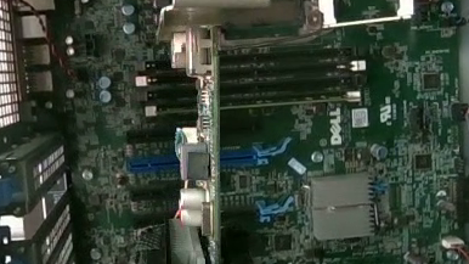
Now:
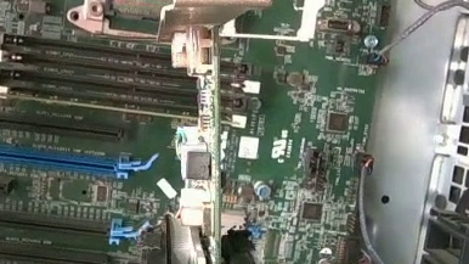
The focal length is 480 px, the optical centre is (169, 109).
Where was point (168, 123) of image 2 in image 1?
[289, 110]
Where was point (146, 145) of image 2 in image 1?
[274, 132]
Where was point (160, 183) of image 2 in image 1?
[291, 162]
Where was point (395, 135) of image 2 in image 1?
out of view
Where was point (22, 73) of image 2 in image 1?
[158, 92]
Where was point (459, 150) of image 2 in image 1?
out of view
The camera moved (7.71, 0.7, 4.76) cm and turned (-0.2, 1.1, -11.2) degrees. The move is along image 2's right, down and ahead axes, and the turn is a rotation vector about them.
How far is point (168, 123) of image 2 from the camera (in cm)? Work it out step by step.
Match in image 1: (289, 110)
Lens distortion: small
With the camera's turn undone = (289, 110) rotated by (0.2, -1.1, 11.2) degrees = (277, 131)
Parallax in x = 277 - 168 = 109 px
Pixels from centre = 277 - 169 = 108 px
Depth = (focal length × move right - pixels from centre × move ahead) / parallax = (480 × 7.71 - 108 × 4.76) / 109 = (3700.8 - 514.08) / 109 = 3186.72 / 109 = 29.2 cm
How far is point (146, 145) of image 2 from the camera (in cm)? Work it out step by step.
Match in image 1: (274, 132)
Lens distortion: small
With the camera's turn undone = (274, 132) rotated by (0.2, -1.1, 11.2) degrees = (258, 149)
Parallax in x = 258 - 146 = 112 px
Pixels from centre = 258 - 169 = 89 px
Depth = (focal length × move right - pixels from centre × move ahead) / parallax = (480 × 7.71 - 89 × 4.76) / 112 = (3700.8 - 423.64) / 112 = 3277.16 / 112 = 29.3 cm
